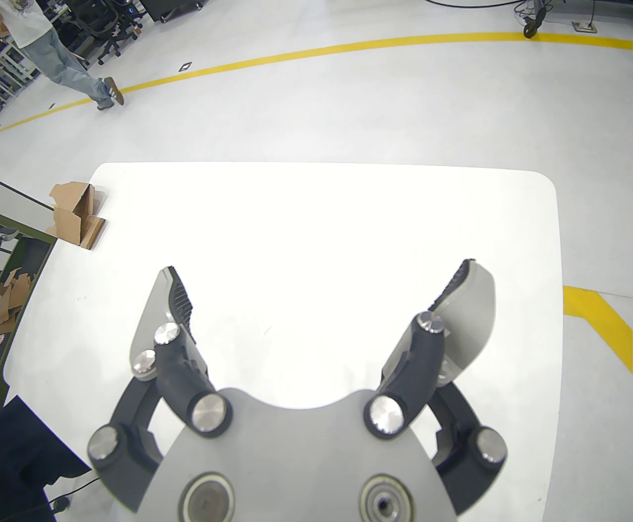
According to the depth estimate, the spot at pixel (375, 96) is 4.2 feet from the camera.
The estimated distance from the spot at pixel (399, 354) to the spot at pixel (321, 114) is 4.9 feet.
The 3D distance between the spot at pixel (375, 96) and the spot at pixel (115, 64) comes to 10.6 feet.
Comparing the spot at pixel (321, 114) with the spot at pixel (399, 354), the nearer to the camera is the spot at pixel (399, 354).
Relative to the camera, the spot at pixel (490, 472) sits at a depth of 0.2 feet.
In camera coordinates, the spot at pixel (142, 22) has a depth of 9.4 feet.
